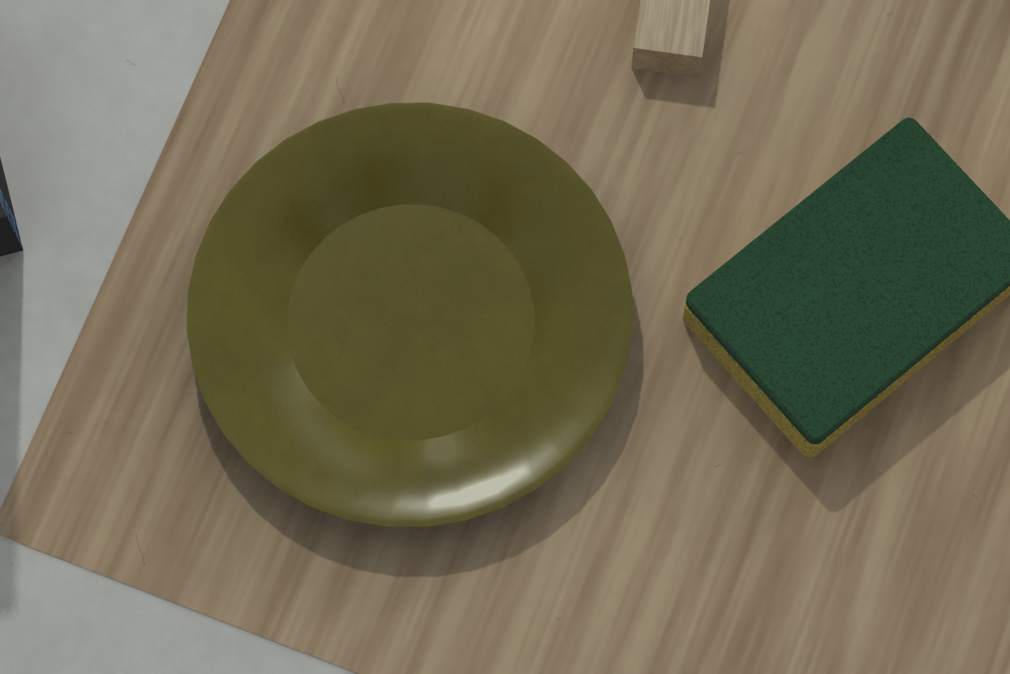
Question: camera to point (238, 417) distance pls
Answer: About 103.0 centimetres

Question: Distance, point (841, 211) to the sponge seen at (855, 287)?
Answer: About 2.9 centimetres

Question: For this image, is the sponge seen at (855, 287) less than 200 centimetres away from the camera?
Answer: Yes

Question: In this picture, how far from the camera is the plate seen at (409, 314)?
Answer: About 105.3 centimetres

